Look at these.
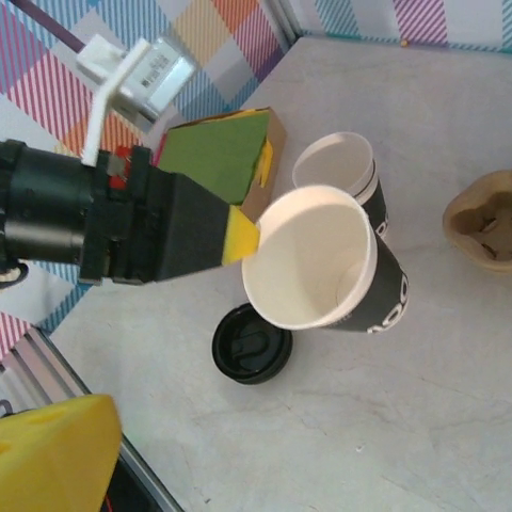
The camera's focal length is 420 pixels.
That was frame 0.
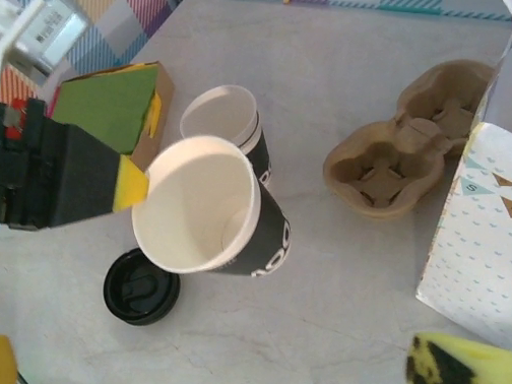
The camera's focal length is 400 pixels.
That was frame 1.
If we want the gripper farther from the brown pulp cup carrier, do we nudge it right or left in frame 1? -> Left
